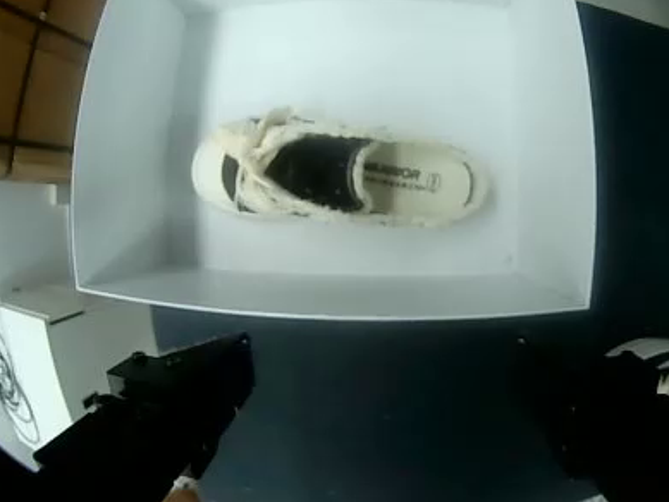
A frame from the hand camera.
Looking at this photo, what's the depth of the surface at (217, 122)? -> 35.1 cm
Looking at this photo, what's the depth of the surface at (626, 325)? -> 31.8 cm
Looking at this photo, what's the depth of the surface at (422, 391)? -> 35.6 cm
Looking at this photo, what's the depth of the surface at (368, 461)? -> 37.5 cm
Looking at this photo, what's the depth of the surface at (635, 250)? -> 30.8 cm
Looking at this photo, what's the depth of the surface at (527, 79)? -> 27.3 cm
